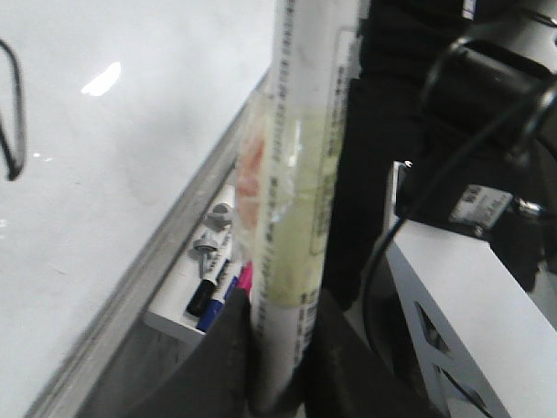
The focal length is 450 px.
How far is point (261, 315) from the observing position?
0.321ft

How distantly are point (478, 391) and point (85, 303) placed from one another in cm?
37.4

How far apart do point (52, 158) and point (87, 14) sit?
3.60 inches

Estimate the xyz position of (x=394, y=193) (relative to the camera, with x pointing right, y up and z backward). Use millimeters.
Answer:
(124, 17, -479)

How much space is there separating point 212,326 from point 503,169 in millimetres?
365

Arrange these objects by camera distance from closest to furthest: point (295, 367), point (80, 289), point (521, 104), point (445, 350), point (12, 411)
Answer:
point (295, 367) < point (12, 411) < point (80, 289) < point (521, 104) < point (445, 350)

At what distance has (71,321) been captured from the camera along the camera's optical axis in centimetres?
20.8

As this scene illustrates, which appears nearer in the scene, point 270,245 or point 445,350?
point 270,245

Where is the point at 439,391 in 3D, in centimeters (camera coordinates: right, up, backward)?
(16.8, -19.1, -48.2)

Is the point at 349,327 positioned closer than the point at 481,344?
Yes

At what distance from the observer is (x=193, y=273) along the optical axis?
457 mm

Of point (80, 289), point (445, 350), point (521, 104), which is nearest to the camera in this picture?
point (80, 289)

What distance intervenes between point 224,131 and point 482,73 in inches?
7.42

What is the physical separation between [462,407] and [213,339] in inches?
18.34

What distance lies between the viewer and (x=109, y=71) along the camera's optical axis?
25.6 cm

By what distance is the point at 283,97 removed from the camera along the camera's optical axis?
81 mm

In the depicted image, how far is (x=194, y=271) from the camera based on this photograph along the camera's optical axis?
0.46m

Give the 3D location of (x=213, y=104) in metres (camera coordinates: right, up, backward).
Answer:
(-0.048, 0.077, -0.331)

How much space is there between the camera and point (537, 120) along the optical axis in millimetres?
312

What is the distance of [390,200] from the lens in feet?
1.59

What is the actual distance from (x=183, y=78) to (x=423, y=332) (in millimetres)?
338

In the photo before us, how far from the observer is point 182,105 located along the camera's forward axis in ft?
0.99

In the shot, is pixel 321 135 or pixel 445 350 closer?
pixel 321 135
